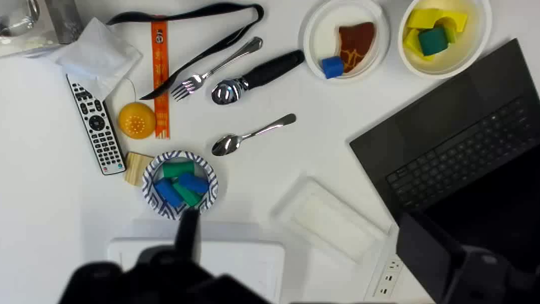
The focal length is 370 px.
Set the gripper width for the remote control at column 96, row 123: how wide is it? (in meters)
Around 0.048 m, I'd say.
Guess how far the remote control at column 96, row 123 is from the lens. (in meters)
0.693 m or so.
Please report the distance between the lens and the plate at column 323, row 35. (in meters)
The camera is 0.659 m from the plate at column 323, row 35.
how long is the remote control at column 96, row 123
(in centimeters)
Somewhere around 16.9 cm.
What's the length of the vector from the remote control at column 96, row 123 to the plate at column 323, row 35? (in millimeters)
I get 447 mm.
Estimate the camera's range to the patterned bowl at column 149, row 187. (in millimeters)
Somewhere near 756 mm.
